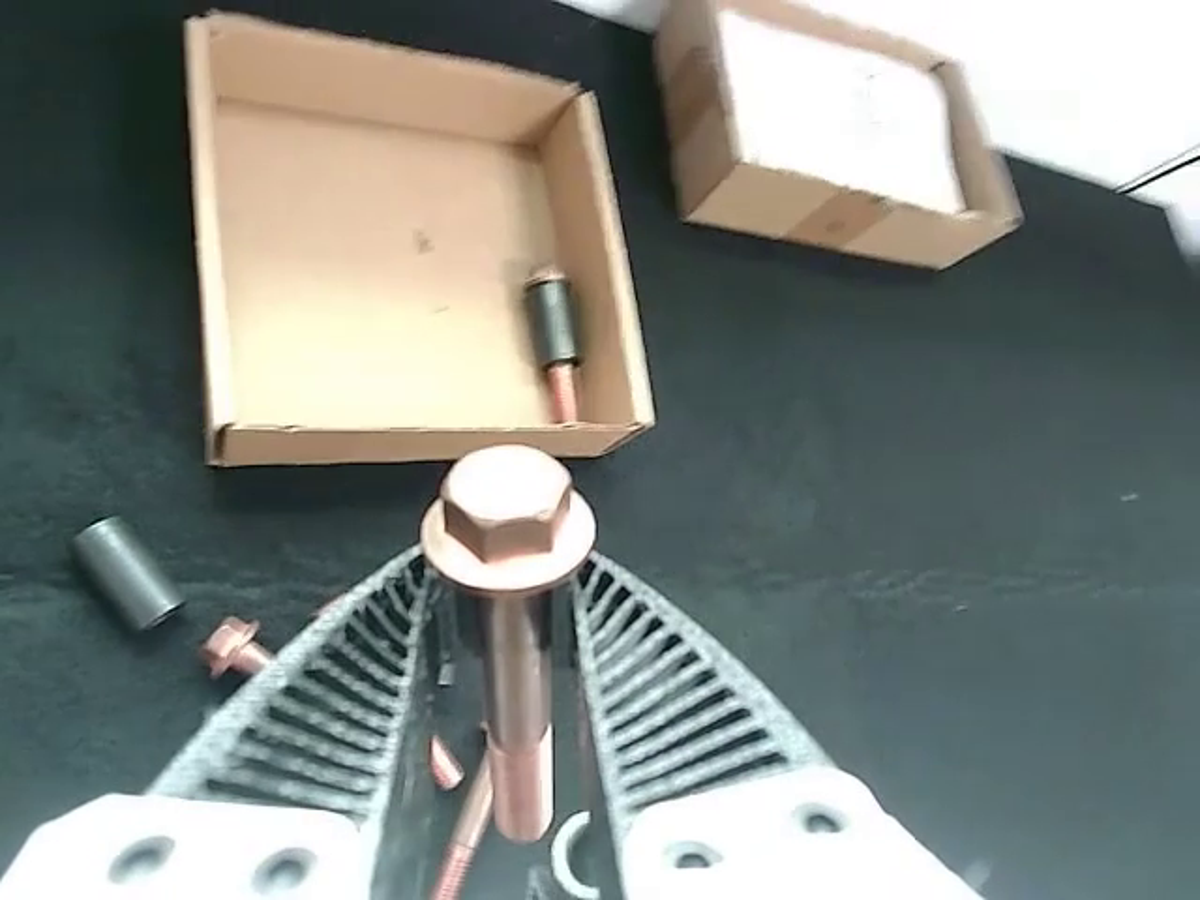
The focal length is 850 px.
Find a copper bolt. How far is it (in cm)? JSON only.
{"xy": [509, 657], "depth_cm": 12.0}
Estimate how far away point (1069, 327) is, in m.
0.544
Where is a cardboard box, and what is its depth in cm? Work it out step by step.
Position in the image: (404, 445)
Edges: (409, 50), (431, 460)
Apparent size = √((431 - 409)² + (460 - 50)²) = 411 px
Physical size ≈ 14.9 cm
Distance = focal length · physical size / apparent size = 850 · 14.9 / 411 = 30.8 cm
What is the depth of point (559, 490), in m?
0.110
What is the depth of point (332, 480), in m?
0.293
